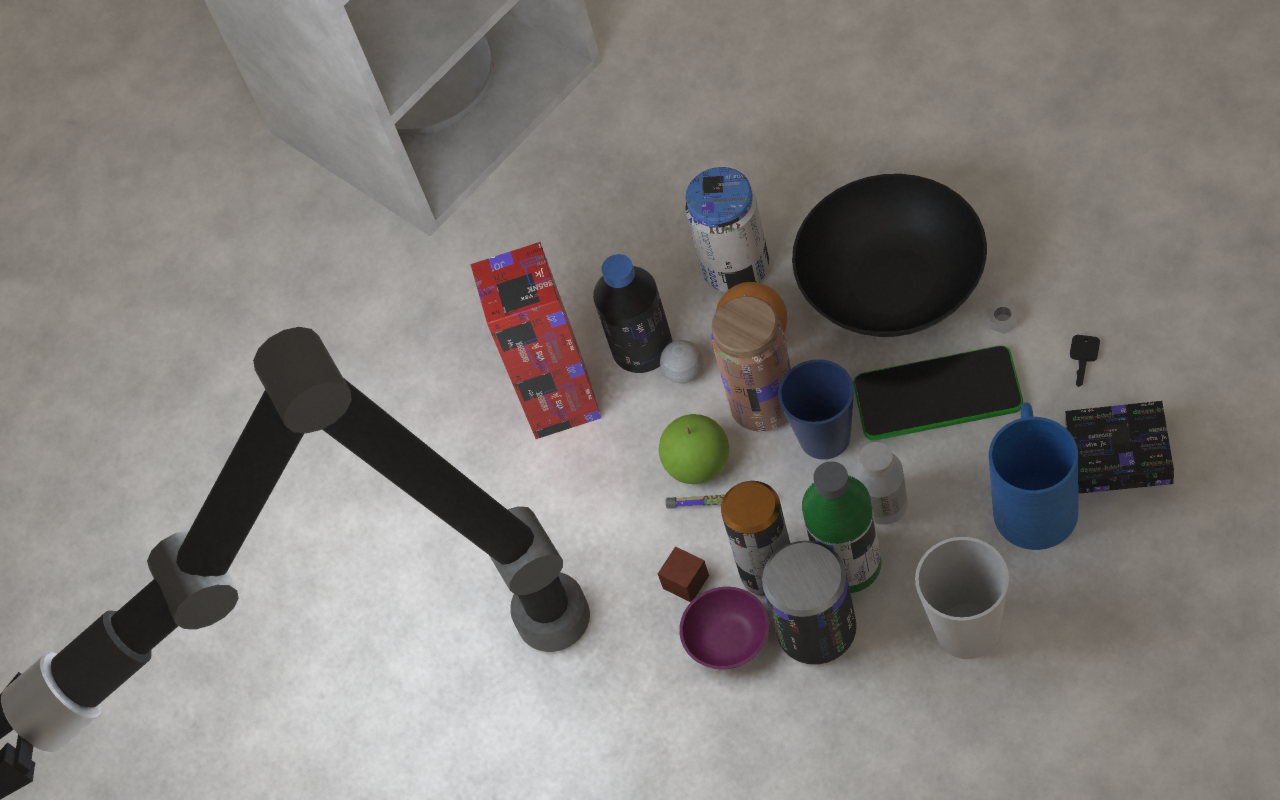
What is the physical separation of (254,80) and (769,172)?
554mm

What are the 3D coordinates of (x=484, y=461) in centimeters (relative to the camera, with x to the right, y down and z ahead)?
(-15.3, 6.1, 220.7)

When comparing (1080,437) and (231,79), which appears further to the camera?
(231,79)

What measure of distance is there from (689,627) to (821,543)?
0.532 feet

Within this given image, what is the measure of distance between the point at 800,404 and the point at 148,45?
93.4 centimetres

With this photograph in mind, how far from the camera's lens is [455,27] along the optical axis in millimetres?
2249

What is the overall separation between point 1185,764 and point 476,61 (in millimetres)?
1068

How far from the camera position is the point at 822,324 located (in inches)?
87.46

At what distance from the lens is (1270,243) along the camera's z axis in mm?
2181

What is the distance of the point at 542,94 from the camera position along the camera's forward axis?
241.8 centimetres

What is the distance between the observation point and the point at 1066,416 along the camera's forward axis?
2092 mm

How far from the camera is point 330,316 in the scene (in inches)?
91.72

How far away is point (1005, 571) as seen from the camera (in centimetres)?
193.3

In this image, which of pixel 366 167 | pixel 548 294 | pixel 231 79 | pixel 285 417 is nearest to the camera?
pixel 285 417

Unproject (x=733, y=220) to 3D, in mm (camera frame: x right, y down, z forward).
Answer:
(90, -173, 2156)

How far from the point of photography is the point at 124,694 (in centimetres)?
214.2

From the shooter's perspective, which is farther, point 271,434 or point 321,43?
point 321,43
